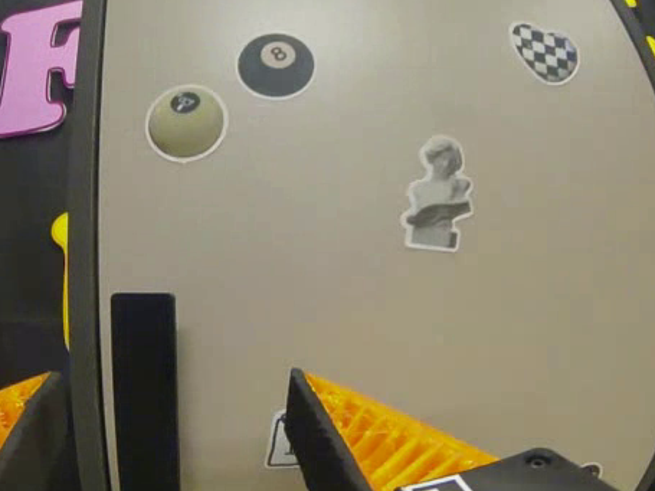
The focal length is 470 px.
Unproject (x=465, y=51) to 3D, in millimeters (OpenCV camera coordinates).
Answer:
(89, -124, 250)

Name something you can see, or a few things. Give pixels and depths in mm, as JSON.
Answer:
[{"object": "black vertical handle", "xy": [144, 408], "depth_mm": 213}, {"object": "tall beige shoe cabinet door", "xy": [395, 259], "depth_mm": 238}]

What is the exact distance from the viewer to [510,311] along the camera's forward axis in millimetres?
237

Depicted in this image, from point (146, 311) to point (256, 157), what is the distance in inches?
4.23

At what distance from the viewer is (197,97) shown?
24.4cm

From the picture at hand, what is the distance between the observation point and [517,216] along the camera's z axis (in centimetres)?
24.1

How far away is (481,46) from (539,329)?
0.18 metres

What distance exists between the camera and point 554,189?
24.3 centimetres

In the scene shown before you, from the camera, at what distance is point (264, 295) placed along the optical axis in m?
0.23

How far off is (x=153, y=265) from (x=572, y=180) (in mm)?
239

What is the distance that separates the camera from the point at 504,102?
0.811 feet

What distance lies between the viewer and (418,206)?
0.24m

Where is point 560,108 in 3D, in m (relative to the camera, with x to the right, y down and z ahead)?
(0.145, -0.084, 0.247)

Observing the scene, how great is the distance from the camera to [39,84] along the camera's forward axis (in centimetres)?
67.7

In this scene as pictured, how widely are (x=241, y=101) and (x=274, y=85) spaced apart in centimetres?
2.1

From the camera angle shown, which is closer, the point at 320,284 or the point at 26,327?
the point at 320,284

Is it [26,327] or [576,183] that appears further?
[26,327]
